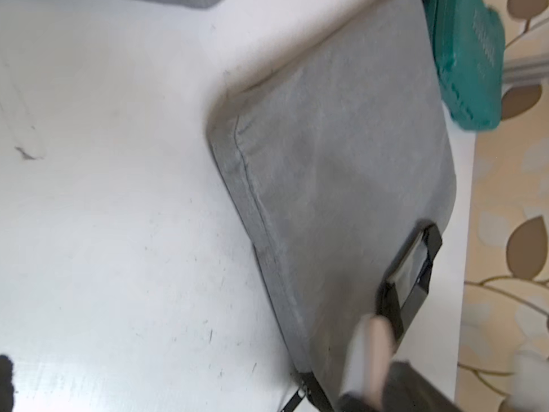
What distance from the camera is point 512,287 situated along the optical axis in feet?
2.58

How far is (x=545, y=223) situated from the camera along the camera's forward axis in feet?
2.56

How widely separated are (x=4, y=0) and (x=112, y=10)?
6.2cm

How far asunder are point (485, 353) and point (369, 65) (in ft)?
1.97

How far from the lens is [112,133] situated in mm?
213

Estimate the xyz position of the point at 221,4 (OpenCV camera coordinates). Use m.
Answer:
(-0.042, -0.147, 0.279)

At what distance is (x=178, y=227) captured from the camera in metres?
0.26

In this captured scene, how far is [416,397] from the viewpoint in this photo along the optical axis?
9.2cm

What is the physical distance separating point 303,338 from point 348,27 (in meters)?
0.27

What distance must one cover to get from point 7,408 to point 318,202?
0.27 metres

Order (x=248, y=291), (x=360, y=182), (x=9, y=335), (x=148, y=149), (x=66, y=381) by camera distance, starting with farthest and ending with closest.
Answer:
(x=360, y=182)
(x=248, y=291)
(x=148, y=149)
(x=66, y=381)
(x=9, y=335)

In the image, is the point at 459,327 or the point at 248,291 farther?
the point at 459,327

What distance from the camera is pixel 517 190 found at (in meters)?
0.81

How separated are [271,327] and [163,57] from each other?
229 millimetres

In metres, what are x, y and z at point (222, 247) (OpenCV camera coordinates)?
(-0.042, 0.029, 0.293)

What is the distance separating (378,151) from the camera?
41.6 centimetres

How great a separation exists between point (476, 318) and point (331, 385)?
0.54 m

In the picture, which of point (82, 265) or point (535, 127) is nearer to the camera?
point (82, 265)

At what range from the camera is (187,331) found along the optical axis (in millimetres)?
268

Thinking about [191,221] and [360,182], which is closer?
[191,221]

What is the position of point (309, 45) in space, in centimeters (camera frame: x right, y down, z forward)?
(3.2, -14.9, 37.4)

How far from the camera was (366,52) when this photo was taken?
0.39m

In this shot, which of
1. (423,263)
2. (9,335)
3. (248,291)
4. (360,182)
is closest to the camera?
(9,335)
